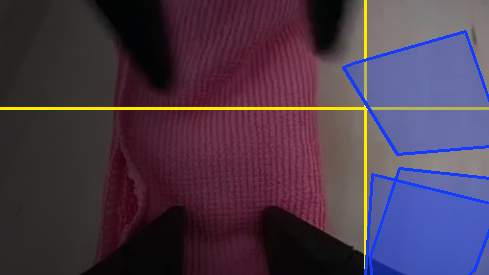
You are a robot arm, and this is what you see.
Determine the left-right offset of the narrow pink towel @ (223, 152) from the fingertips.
Left 0.2 cm.
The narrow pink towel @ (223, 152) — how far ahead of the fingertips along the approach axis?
1.7 cm.
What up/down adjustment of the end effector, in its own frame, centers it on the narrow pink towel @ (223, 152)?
Up 1.9 cm.
